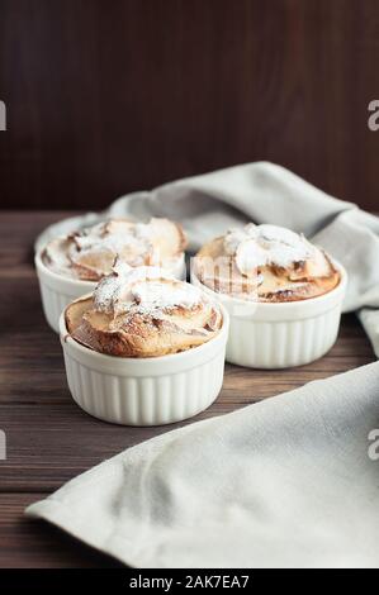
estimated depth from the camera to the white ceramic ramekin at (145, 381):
29.1 inches.
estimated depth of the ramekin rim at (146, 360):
28.7 inches.
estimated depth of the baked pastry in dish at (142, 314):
29.0 inches.
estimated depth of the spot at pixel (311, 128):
43.3 inches.
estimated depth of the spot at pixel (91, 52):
42.3 inches.
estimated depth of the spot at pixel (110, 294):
29.6 inches.
